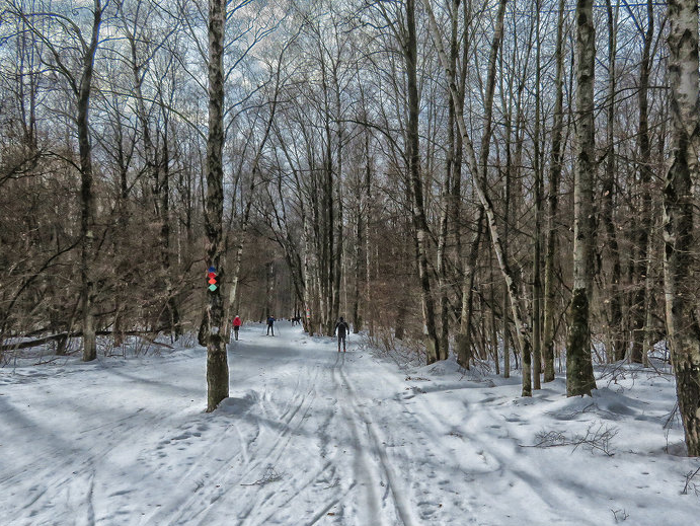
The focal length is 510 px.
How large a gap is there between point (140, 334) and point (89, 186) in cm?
527

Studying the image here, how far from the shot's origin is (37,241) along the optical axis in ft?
60.2

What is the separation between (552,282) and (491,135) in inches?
184

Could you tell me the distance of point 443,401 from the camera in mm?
9017

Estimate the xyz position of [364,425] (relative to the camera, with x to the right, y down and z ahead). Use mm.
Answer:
(237, 2516, 7706)

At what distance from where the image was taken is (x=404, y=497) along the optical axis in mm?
4656

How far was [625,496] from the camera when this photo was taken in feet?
13.6

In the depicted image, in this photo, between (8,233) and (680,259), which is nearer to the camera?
(680,259)

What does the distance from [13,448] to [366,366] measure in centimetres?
1124

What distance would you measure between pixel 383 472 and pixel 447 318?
11164 millimetres

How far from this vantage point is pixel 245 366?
1581 cm

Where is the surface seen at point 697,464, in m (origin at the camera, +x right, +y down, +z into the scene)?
(3.40, 1.96, 4.46)

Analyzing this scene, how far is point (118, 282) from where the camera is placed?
18.1 meters

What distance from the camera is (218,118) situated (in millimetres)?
9184

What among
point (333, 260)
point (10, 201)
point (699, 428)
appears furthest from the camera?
point (333, 260)

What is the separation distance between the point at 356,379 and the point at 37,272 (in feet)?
29.3

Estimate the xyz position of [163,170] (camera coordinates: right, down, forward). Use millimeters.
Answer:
(-8876, -4324, 26822)

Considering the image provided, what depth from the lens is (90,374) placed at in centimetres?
1295

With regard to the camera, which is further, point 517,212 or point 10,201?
point 10,201

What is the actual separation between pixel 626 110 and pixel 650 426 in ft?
42.4

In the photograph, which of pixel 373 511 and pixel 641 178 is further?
pixel 641 178

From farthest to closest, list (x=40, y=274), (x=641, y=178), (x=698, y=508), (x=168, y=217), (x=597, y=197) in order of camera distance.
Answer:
1. (x=168, y=217)
2. (x=40, y=274)
3. (x=597, y=197)
4. (x=641, y=178)
5. (x=698, y=508)

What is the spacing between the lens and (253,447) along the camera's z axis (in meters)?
6.55
